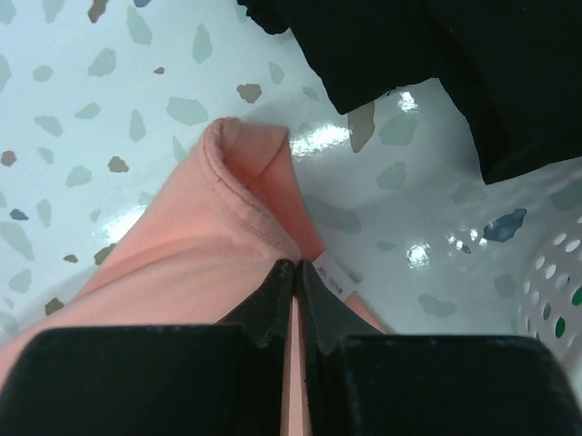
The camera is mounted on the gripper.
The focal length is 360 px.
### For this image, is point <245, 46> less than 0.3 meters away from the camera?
Yes

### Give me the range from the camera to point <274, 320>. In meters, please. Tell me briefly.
Seen from the camera, point <274, 320> lies at a depth of 0.083 meters.

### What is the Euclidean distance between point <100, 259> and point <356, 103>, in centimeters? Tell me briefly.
Taking depth into account, point <100, 259> and point <356, 103> are 16.1 centimeters apart.

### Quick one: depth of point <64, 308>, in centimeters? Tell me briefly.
From the lens, point <64, 308> is about 20.2 centimeters away.

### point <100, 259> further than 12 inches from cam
No

